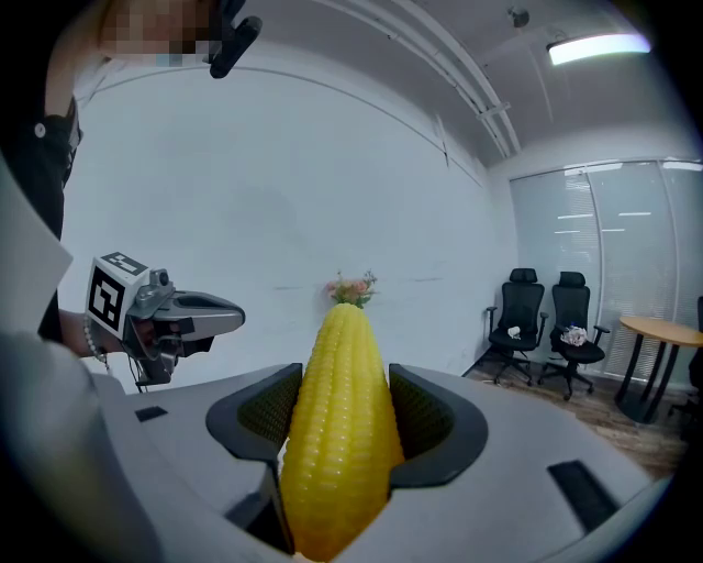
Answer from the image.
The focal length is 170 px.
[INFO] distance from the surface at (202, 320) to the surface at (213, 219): 49.0 cm
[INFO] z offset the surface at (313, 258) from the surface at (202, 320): 48.1 cm
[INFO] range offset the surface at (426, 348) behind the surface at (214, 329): 84.7 cm
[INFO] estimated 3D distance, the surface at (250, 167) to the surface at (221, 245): 30.7 cm
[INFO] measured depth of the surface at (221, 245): 45.9 cm
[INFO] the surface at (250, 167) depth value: 48.2 cm
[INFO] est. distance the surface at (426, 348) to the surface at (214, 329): 113.7 cm
